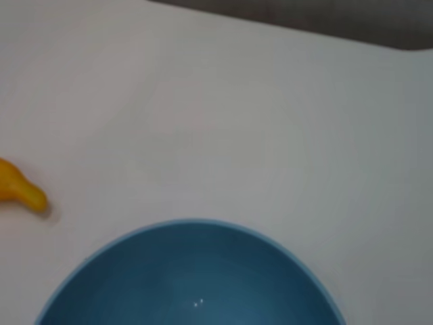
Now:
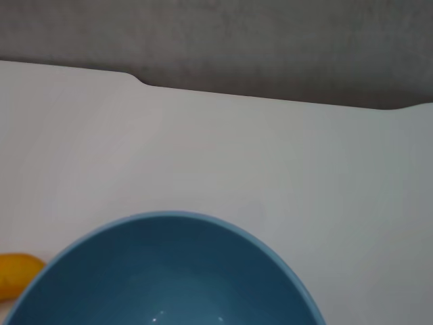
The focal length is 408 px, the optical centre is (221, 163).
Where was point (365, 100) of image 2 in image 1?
[381, 37]
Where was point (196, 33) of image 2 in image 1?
out of view
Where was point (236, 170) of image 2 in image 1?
[234, 98]
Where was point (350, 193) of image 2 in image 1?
[354, 133]
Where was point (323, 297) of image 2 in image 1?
[315, 234]
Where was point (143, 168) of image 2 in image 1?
[134, 86]
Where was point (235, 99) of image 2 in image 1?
[241, 23]
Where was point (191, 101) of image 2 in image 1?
[192, 20]
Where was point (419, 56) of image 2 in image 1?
out of view
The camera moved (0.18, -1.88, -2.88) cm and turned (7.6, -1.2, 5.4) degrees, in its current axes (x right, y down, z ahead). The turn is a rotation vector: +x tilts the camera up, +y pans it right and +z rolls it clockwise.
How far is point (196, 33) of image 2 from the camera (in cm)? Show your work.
In image 1: out of view, so can't triangulate
Depth ≈ 52.5 cm
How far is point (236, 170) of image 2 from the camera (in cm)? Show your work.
In image 1: (234, 98)
Lens distortion: small
Corrected for the turn = (234, 98) rotated by (-7.6, 1.2, -5.4) degrees = (239, 151)
Shift in y = 151 - 170 = -19 px
Pixels from centre = 151 - 163 = -12 px
Depth = (focal length * move down - pixels from centre * move ahead) / shift = (408 * (-1.88) - (-12) * (-2.88)) / (-19) = (-767.04 - 34.56) / (-19) = -801.6 / (-19) = 42.2 cm
